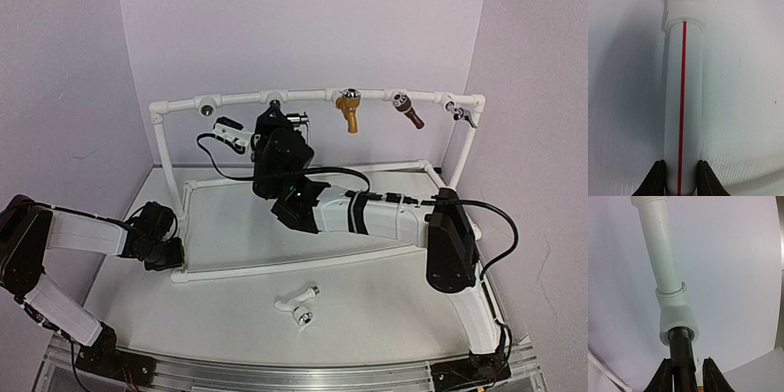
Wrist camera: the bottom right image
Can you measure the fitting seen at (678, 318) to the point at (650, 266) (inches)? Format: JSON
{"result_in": 14.0}
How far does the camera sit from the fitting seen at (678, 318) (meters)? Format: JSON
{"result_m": 0.125}
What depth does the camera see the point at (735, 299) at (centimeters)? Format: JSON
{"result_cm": 55.9}
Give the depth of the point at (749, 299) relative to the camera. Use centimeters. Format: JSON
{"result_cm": 57.6}
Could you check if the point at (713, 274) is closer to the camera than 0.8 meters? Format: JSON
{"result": true}
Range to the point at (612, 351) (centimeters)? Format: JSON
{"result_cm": 52.7}
